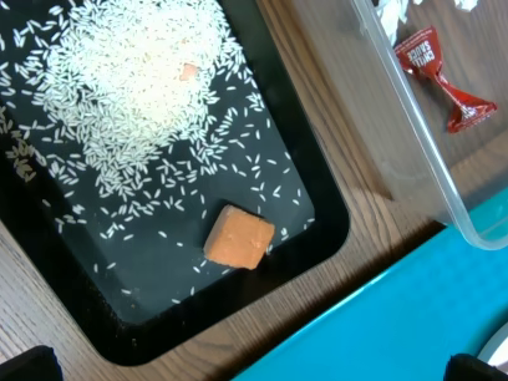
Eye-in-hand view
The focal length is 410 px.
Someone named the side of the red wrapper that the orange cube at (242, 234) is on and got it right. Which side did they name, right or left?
left
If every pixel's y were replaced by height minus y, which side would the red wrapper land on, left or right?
right
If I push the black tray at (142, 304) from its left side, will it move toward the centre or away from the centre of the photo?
toward the centre
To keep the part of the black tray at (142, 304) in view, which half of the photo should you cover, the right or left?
right
